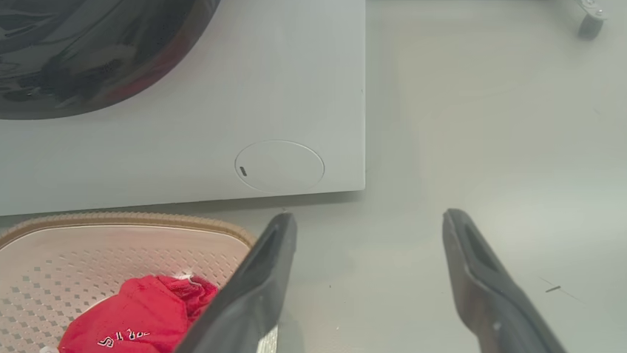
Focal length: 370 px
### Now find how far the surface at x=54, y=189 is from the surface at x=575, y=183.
About 0.697 metres.

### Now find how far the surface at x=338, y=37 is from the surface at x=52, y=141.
About 0.345 metres.

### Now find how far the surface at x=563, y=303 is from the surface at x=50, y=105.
About 0.554 metres.

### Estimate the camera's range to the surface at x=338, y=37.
Estimated at 0.335 metres.

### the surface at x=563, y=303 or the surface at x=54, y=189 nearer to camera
The surface at x=563, y=303 sits closer.

